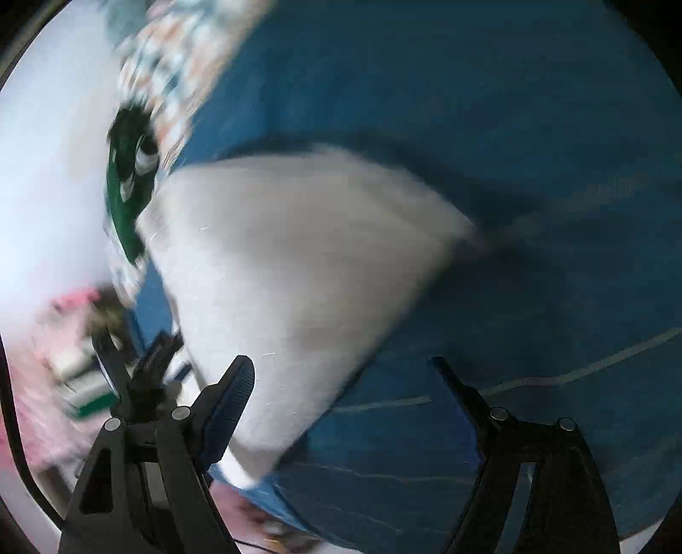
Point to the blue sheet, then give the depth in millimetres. column 511, row 170, 105 mm
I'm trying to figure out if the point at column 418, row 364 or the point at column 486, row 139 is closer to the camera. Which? The point at column 486, row 139.
